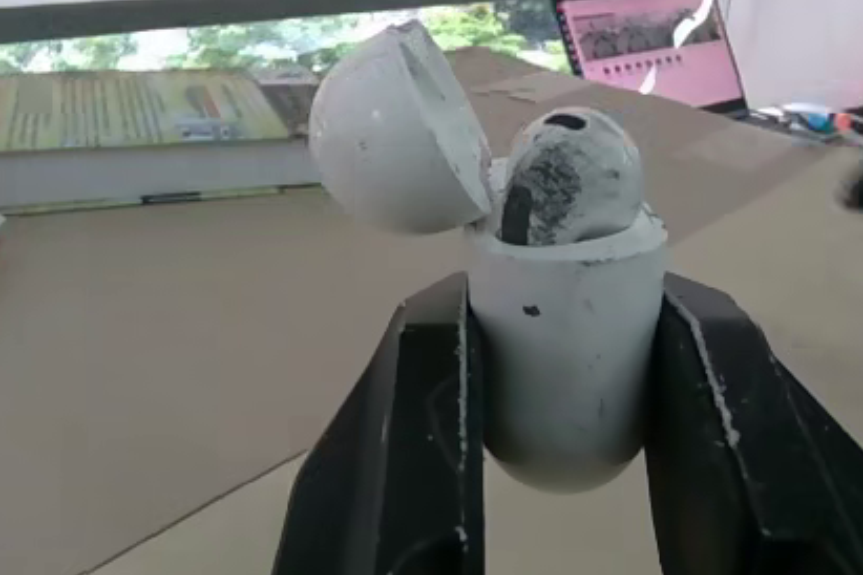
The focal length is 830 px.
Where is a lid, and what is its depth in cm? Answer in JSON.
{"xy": [397, 143], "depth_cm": 7.7}
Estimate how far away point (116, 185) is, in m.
0.41
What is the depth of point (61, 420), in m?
0.27
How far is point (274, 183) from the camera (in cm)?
45.0
